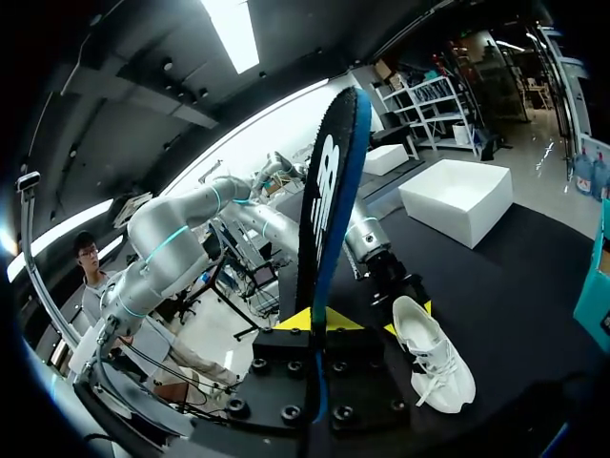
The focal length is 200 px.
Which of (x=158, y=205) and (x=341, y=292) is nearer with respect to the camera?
(x=158, y=205)

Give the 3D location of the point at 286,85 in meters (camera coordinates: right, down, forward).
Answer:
(-0.778, -3.497, 3.695)

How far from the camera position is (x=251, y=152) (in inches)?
162.59

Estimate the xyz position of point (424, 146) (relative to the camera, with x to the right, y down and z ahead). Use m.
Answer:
(2.522, -2.123, 4.007)

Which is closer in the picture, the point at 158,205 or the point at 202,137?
the point at 158,205

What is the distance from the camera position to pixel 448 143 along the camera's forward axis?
302.7cm

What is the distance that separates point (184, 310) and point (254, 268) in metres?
2.579

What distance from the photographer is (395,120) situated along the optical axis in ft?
12.434

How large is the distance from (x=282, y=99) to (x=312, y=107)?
0.719 m

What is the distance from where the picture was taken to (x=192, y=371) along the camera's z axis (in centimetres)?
113.7

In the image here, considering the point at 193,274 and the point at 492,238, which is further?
the point at 492,238

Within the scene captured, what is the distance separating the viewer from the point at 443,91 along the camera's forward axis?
7.120ft

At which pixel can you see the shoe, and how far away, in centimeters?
(435, 359), 26.3 centimeters

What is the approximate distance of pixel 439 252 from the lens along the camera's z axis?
560 mm

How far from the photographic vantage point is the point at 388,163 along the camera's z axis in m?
1.420

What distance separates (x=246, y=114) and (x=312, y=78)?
179.0 centimetres

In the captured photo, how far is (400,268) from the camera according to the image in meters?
0.435

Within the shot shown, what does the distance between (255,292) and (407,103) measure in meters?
4.925
